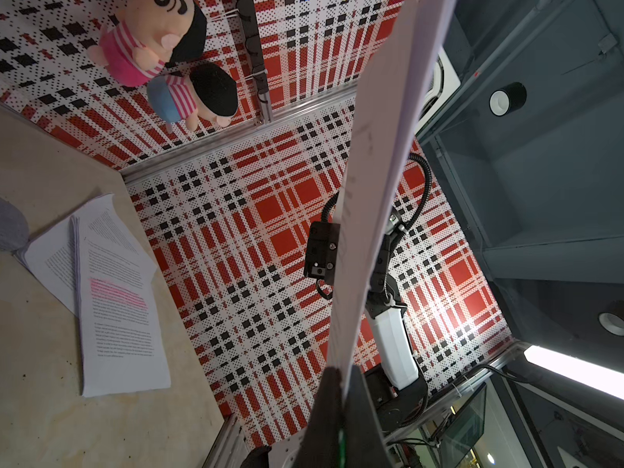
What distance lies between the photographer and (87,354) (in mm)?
445

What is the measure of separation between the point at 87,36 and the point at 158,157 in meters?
0.381

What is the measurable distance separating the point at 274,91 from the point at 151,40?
418mm

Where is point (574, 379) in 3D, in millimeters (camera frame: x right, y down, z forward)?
(676, 351, 605)

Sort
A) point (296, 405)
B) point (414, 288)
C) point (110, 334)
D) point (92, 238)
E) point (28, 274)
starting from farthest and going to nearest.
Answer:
1. point (414, 288)
2. point (296, 405)
3. point (92, 238)
4. point (110, 334)
5. point (28, 274)

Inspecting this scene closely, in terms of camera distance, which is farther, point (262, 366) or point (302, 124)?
point (302, 124)

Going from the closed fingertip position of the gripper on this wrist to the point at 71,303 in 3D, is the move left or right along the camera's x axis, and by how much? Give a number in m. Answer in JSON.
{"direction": "left", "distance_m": 0.386}

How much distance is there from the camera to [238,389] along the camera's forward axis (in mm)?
824

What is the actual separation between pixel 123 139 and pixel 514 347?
1.337 meters

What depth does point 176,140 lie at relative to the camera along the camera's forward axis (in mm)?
844

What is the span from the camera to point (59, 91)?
58.0cm

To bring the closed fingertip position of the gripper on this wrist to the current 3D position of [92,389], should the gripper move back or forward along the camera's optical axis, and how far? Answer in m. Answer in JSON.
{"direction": "forward", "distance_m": 0.330}

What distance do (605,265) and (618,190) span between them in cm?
64.3

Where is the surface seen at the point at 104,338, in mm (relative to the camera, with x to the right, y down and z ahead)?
(-347, 166, 487)

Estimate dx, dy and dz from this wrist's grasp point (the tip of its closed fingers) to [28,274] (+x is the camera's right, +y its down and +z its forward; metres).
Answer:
(-0.406, 0.003, 0.322)

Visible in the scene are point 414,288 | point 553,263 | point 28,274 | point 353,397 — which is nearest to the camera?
point 353,397

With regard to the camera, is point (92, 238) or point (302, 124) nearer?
point (92, 238)

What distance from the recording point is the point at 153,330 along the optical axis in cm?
62.3

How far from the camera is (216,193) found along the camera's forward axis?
2.920 feet

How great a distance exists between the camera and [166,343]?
0.649 meters

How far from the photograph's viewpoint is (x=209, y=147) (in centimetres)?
89.0

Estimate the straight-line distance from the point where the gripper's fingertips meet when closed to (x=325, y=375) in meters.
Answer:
0.011

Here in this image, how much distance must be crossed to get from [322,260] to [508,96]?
1.967 m

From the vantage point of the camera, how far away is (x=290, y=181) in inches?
35.55

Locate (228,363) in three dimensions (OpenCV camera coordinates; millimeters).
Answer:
(-246, 367, 832)

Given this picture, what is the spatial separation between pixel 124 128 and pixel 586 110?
9.756ft

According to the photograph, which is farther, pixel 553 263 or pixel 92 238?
pixel 553 263
